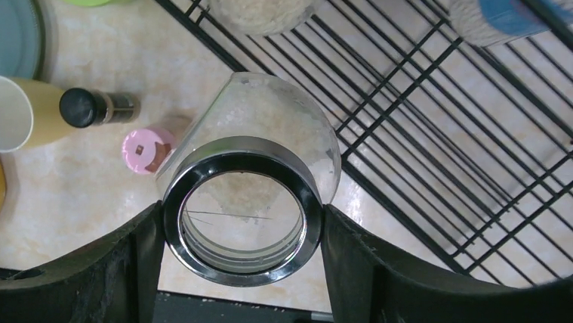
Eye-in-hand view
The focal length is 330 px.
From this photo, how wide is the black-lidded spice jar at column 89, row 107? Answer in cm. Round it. Looks like 3 centimeters.
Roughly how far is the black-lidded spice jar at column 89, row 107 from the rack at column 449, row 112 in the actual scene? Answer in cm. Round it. ~40 centimeters
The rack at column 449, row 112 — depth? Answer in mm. It's about 385 millimeters away.
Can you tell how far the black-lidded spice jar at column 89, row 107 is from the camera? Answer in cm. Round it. About 33 centimeters.
